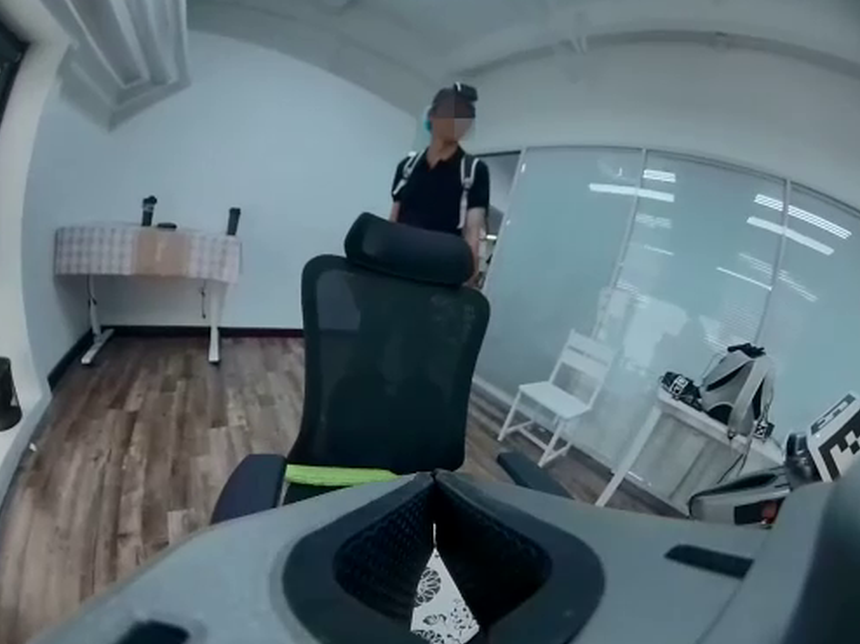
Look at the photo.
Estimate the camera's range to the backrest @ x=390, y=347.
25.8 inches

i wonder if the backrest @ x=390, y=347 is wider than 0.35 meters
yes

